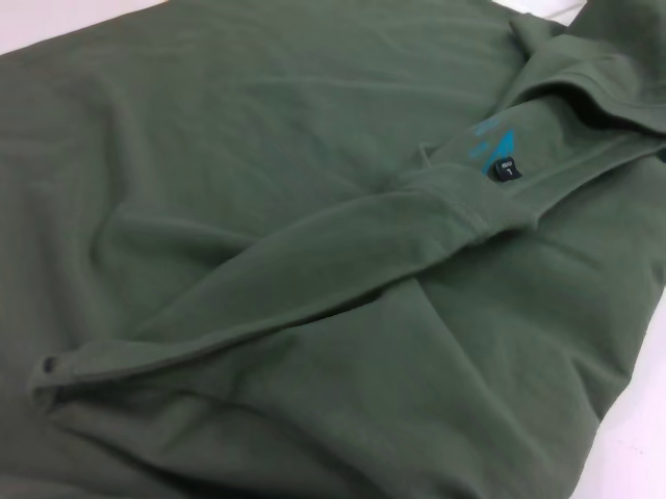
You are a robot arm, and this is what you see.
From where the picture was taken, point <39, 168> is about 33.9 cm away.
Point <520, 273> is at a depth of 30.0 cm.
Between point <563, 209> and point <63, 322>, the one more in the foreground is point <63, 322>.
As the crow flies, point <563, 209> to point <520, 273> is 5.4 cm.
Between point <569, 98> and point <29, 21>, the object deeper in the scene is point <29, 21>.
